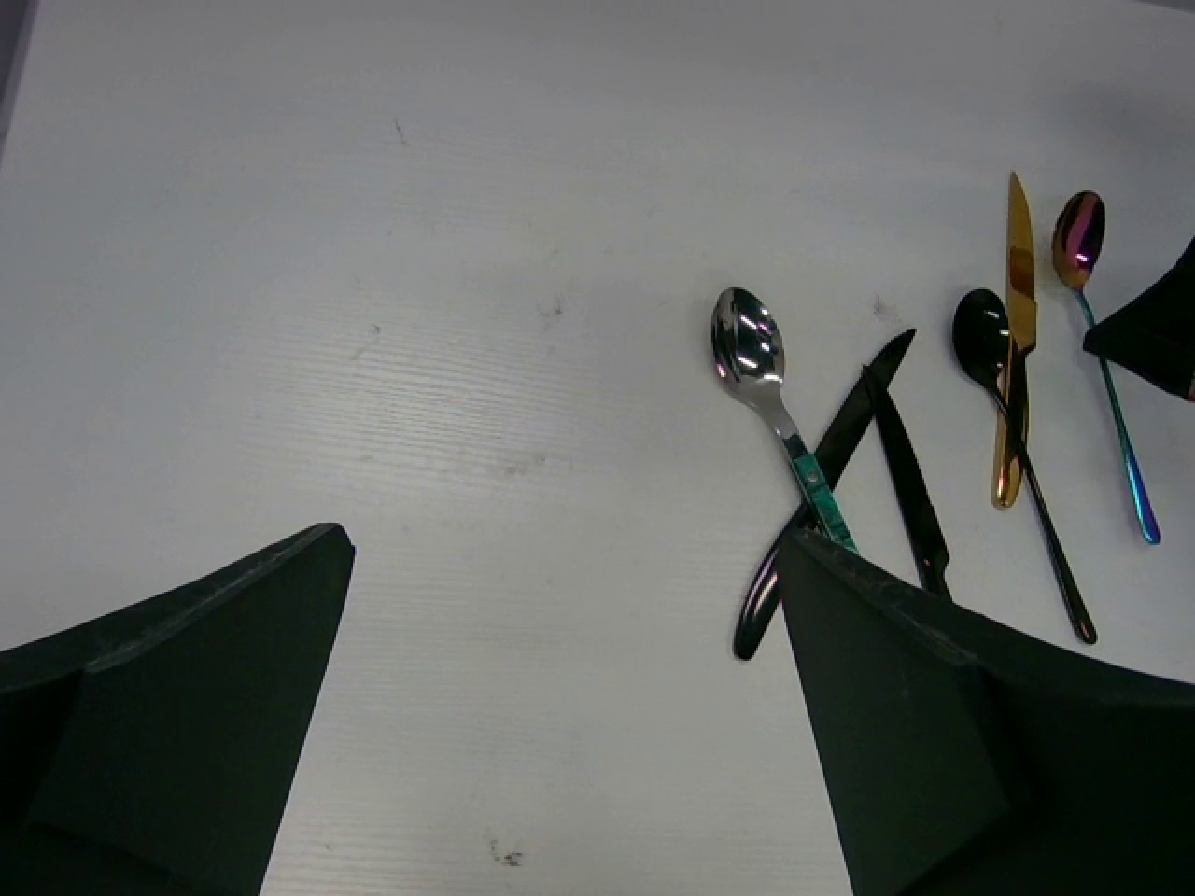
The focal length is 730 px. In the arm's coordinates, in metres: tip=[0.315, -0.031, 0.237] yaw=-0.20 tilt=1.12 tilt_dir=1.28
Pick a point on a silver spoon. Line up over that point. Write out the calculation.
Silver spoon: at (744, 335)
Spot straight below the gripper: (501, 594)
Error right in the image ≈ 0.121 m
Error up in the image ≈ 0.134 m
Image right, in the arm's axes = (cos(yaw), sin(yaw)) = (cos(-0.20), sin(-0.20)) = (0.980, -0.199)
Image up, in the arm's axes = (-sin(yaw), cos(yaw)) = (0.199, 0.980)
Move = error right * image right + error up * image up = 0.121 * (0.980, -0.199) + 0.134 * (0.199, 0.980) = (0.145, 0.107) m
New position = tip + move = (0.315, -0.031) + (0.145, 0.107) = (0.460, 0.076) m
Distance to move = sqrt(0.145^2 + 0.107^2) = 0.180 m
Lined up already (within 0.02 m)? 0.180 >= 0.02, so no
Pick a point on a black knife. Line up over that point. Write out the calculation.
Black knife: at (852, 419)
Spot straight below the gripper: (501, 594)
Error right in the image ≈ 0.190 m
Error up in the image ≈ 0.097 m
Image right, in the arm's axes = (cos(yaw), sin(yaw)) = (cos(-0.20), sin(-0.20)) = (0.980, -0.199)
Image up, in the arm's axes = (-sin(yaw), cos(yaw)) = (0.199, 0.980)
Move = error right * image right + error up * image up = 0.190 * (0.980, -0.199) + 0.097 * (0.199, 0.980) = (0.206, 0.057) m
New position = tip + move = (0.315, -0.031) + (0.206, 0.057) = (0.521, 0.026) m
Distance to move = sqrt(0.206^2 + 0.057^2) = 0.214 m
Lined up already (within 0.02 m)? 0.214 >= 0.02, so no
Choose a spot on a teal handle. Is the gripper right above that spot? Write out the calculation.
Teal handle: at (811, 476)
Spot straight below the gripper: (501, 594)
Error right in the image ≈ 0.158 m
Error up in the image ≈ 0.062 m
Image right, in the arm's axes = (cos(yaw), sin(yaw)) = (cos(-0.20), sin(-0.20)) = (0.980, -0.199)
Image up, in the arm's axes = (-sin(yaw), cos(yaw)) = (0.199, 0.980)
Move = error right * image right + error up * image up = 0.158 * (0.980, -0.199) + 0.062 * (0.199, 0.980) = (0.167, 0.029) m
New position = tip + move = (0.315, -0.031) + (0.167, 0.029) = (0.482, -0.002) m
Distance to move = sqrt(0.167^2 + 0.029^2) = 0.169 m
Lined up (within 0.02 m)? 0.169 >= 0.02, so no
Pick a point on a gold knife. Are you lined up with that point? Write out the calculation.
Gold knife: at (1018, 288)
Spot straight below the gripper: (501, 594)
Error right in the image ≈ 0.306 m
Error up in the image ≈ 0.185 m
Image right, in the arm's axes = (cos(yaw), sin(yaw)) = (cos(-0.20), sin(-0.20)) = (0.980, -0.199)
Image up, in the arm's axes = (-sin(yaw), cos(yaw)) = (0.199, 0.980)
Move = error right * image right + error up * image up = 0.306 * (0.980, -0.199) + 0.185 * (0.199, 0.980) = (0.337, 0.120) m
New position = tip + move = (0.315, -0.031) + (0.337, 0.120) = (0.652, 0.089) m
Distance to move = sqrt(0.337^2 + 0.120^2) = 0.358 m
Lined up (within 0.02 m)? 0.358 >= 0.02, so no
